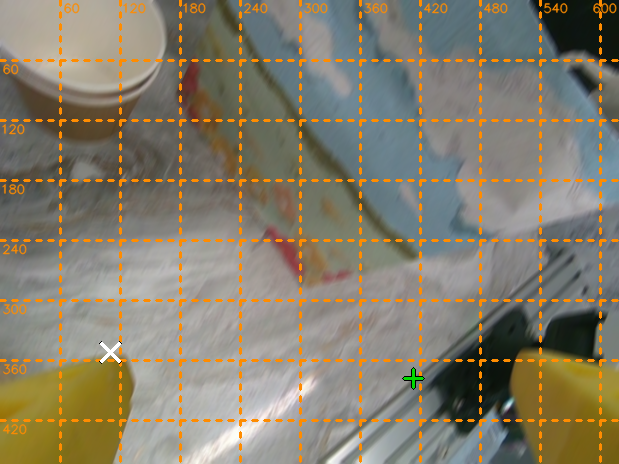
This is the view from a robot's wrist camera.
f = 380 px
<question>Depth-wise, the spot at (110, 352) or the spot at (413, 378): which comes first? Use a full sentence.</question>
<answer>Between the spot at (413, 378) and the spot at (110, 352), the nearer to the camera turns out to be the spot at (110, 352).</answer>
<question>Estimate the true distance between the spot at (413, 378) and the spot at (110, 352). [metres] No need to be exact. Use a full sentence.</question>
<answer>The spot at (110, 352) lies at a distance from the spot at (413, 378) of about 0.30 m.</answer>
